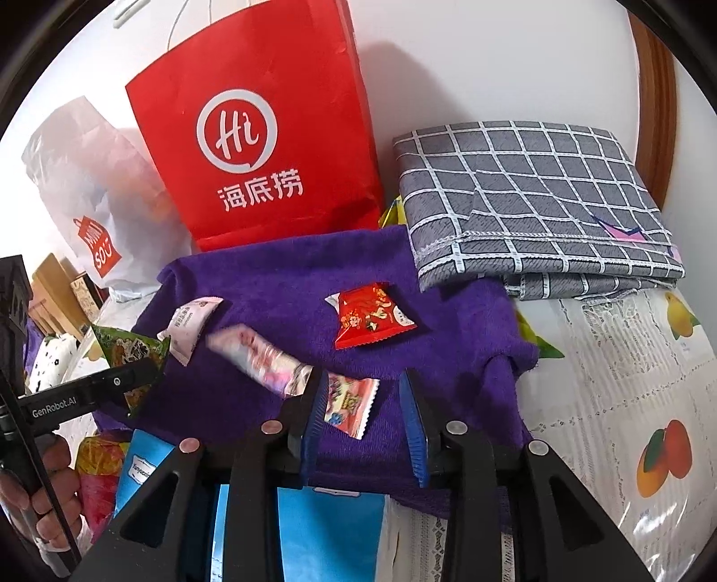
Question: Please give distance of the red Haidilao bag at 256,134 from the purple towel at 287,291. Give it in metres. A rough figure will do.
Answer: ~0.15 m

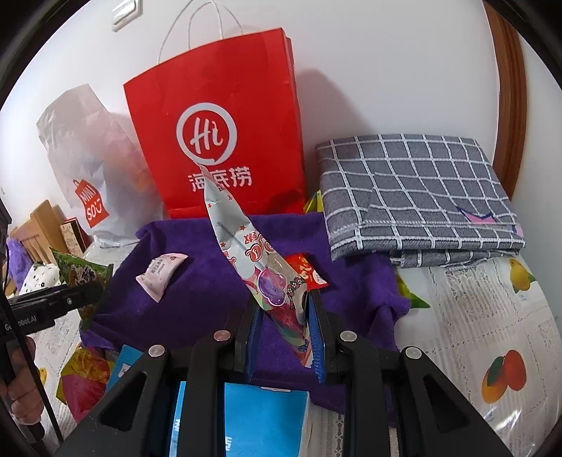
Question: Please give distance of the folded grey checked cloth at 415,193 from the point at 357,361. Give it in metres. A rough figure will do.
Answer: ~0.26 m

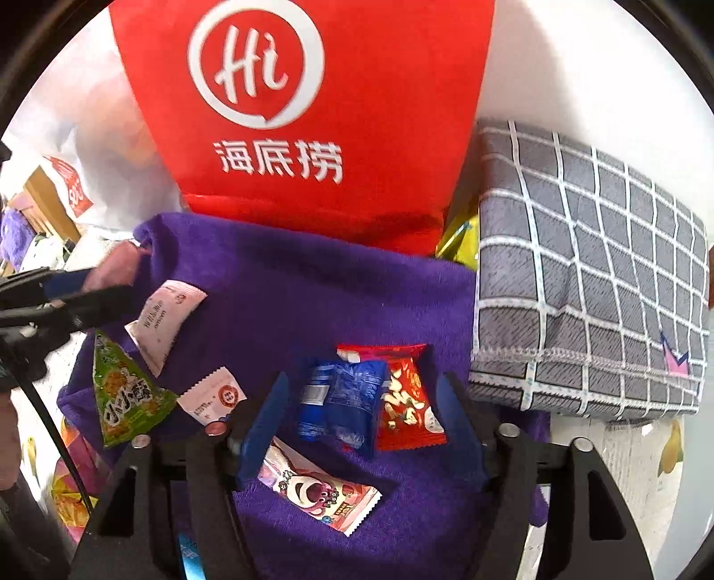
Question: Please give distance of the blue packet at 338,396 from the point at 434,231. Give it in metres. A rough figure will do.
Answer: ~0.12 m

